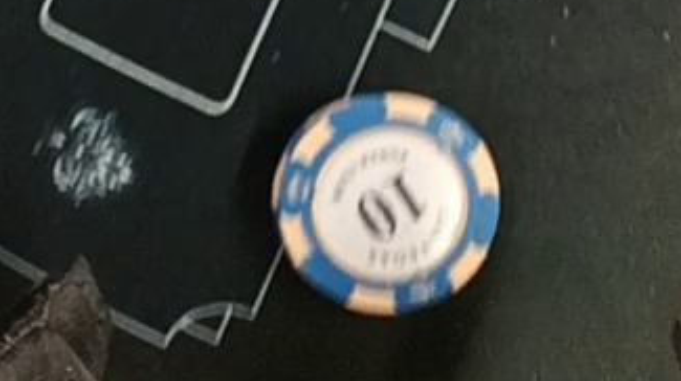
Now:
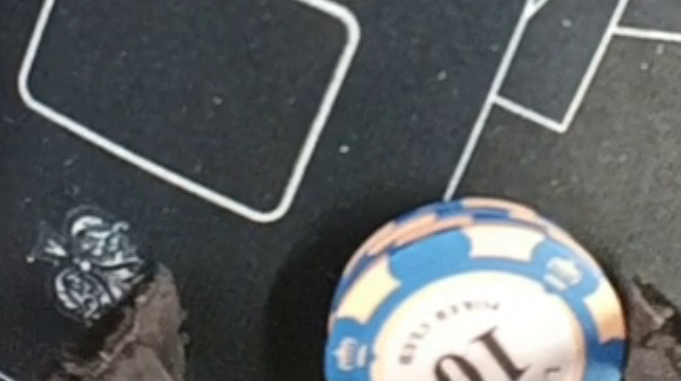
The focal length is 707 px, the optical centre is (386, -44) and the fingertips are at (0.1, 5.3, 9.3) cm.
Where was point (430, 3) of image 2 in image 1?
out of view
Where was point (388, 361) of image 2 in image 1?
[324, 198]
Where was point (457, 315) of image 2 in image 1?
[375, 163]
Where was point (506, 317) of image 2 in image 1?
[410, 166]
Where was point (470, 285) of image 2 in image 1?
[385, 139]
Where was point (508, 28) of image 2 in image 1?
out of view
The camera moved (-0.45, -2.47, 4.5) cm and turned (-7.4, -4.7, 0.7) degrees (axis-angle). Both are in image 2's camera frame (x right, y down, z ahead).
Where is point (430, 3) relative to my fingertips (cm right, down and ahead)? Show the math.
Match in image 1: out of view, so can't triangulate
Depth by eye ≈ 9.8 cm
Right of the camera = (x − centre x) × depth ÷ focal length = (430 − 386) × 9.8 ÷ 707 = 0.6 cm
Down from the camera = (y − centre y) × depth ÷ focal length = (3 − (-44)) × 9.8 ÷ 707 = 0.7 cm
Offset = (right, down, depth) − fingertips = (0.6, 0.7, 9.8) − (0.1, 5.3, 9.3) = (0.5, -4.6, 0.5) cm
Between the fingers? no
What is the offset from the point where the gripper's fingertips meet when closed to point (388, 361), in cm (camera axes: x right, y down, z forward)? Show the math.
Match in image 1: (324, 198)
Lens distortion: too large to triangulate
Depth by eye ≈ 8.1 cm
Right of the camera ≈ 0.0 cm
Down from the camera ≈ 5.2 cm
Offset = (right, down, depth) − fingertips = (0.0, 5.2, 8.1) − (0.1, 5.3, 9.3) = (-0.1, -0.1, -1.2) cm
Between the fingers? yes
